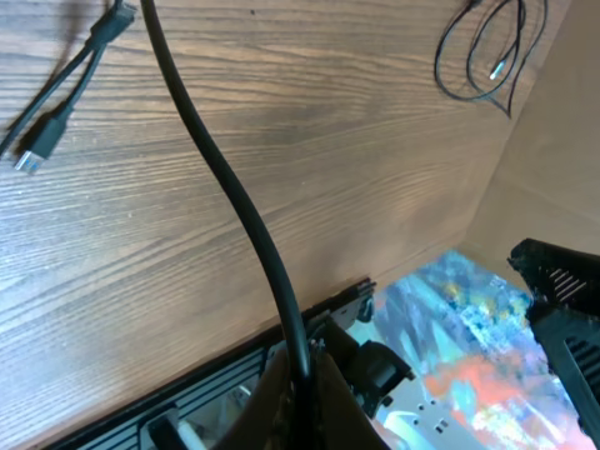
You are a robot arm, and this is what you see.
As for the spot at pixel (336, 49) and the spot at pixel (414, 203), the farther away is the spot at pixel (414, 203).
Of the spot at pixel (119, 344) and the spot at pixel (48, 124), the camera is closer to the spot at pixel (48, 124).
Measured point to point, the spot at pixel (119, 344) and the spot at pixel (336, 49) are three hundred fifty-two millimetres apart.
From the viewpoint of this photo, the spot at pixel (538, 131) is eight hundred fifteen millimetres away.
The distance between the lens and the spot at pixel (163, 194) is three hundred thirty-nine millimetres.
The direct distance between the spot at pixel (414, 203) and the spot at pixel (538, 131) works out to three hundred fifty-one millimetres.
